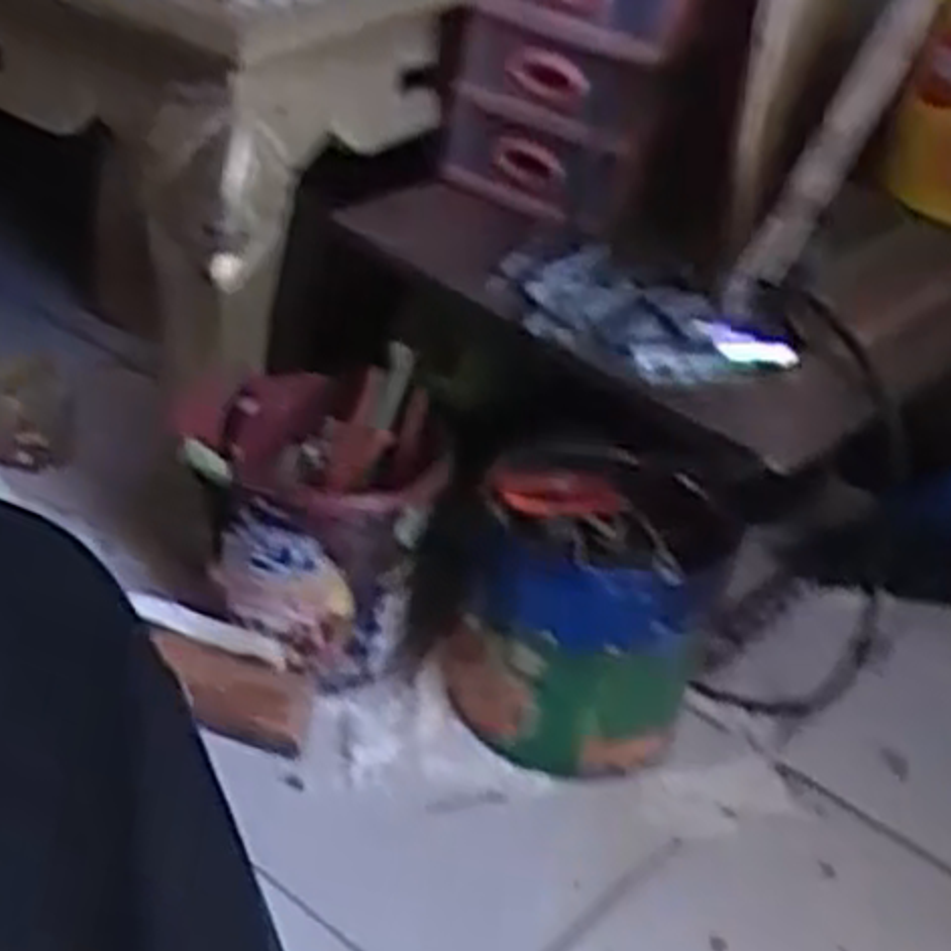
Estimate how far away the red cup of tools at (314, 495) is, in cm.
92.9
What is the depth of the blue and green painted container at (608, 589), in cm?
90.4
